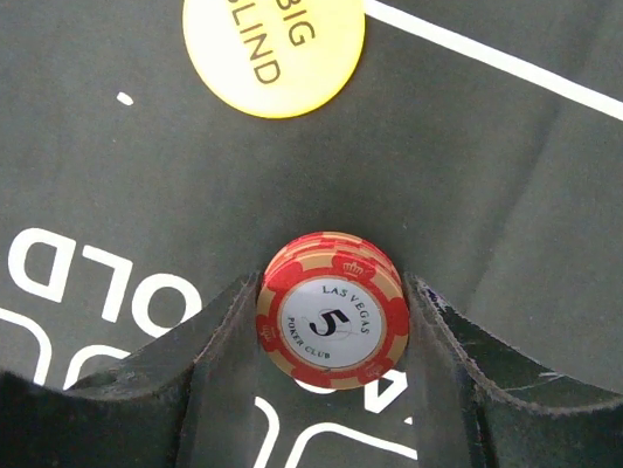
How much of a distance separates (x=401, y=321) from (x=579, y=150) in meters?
0.07

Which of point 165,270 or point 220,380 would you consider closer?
point 220,380

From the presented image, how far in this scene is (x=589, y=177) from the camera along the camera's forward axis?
144 millimetres

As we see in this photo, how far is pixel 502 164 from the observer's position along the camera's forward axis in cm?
14.5

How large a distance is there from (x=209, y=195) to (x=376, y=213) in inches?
1.96

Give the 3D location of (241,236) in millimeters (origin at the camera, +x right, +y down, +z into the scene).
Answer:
(-21, 1, 155)

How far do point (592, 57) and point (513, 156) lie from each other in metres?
0.03

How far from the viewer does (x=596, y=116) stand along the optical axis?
0.14 m

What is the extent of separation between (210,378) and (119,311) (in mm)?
99

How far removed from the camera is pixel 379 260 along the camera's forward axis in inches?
5.16

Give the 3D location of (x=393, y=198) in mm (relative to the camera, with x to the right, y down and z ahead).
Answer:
(24, -11, 149)

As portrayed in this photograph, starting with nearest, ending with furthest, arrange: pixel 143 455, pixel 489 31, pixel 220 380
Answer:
pixel 143 455 → pixel 220 380 → pixel 489 31

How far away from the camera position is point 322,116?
0.14 m

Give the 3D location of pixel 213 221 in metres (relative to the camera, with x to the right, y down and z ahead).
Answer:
(-0.029, -0.004, 0.154)

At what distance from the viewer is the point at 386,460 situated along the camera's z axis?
2.59 inches

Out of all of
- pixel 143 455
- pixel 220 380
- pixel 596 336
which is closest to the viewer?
pixel 143 455

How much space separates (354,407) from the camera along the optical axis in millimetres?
168

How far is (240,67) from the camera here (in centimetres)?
13.9

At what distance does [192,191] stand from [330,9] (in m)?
0.07

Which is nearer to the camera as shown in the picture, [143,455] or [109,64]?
[143,455]

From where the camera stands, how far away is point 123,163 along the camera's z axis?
15.1cm

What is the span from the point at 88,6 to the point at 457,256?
0.417 ft
